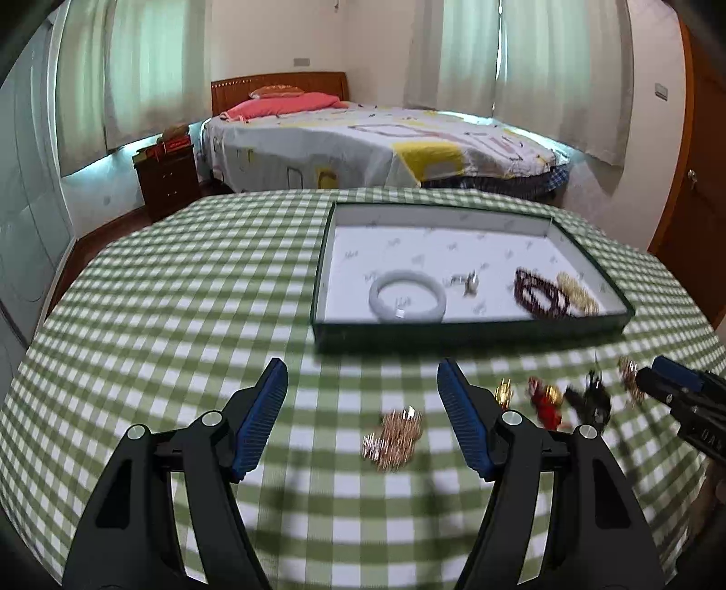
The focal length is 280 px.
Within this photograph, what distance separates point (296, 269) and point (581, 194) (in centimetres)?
175.8

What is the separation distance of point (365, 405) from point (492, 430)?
0.370 feet

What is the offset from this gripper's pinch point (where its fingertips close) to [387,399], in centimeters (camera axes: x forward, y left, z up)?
(4.5, -1.6, -3.5)

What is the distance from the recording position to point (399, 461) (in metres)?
0.141

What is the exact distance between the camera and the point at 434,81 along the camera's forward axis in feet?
5.034

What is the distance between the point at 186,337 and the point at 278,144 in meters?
0.813

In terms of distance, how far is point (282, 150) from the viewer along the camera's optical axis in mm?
792

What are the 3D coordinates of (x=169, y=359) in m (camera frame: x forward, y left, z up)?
(0.187, 0.161, -0.055)

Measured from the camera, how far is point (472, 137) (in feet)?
2.805

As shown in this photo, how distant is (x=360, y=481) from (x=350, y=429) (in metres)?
0.035

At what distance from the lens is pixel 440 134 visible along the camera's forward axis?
733mm

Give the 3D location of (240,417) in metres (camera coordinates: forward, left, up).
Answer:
(0.075, 0.038, -0.038)

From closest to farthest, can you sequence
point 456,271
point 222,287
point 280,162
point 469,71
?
point 222,287 < point 456,271 < point 280,162 < point 469,71

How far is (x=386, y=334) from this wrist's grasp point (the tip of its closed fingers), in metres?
0.059

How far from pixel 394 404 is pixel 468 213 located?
0.277m

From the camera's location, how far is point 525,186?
948mm

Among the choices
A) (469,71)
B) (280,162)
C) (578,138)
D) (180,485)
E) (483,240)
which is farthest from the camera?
(469,71)

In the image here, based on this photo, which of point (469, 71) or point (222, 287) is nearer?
point (222, 287)

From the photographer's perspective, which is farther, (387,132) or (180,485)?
(387,132)

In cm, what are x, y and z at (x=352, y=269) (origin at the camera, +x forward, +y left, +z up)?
(28.1, 1.0, 2.4)

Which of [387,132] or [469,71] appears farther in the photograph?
[469,71]

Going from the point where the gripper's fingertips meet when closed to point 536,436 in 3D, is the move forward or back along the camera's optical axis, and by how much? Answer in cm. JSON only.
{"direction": "back", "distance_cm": 6.9}

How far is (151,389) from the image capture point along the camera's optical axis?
0.536 ft

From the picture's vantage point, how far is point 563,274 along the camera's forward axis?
27.0 centimetres

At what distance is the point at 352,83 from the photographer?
2.215 m

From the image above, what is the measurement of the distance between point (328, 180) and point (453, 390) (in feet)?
2.211

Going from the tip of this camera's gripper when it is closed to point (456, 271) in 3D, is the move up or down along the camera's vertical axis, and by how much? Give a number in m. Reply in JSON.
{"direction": "up", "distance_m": 0.058}
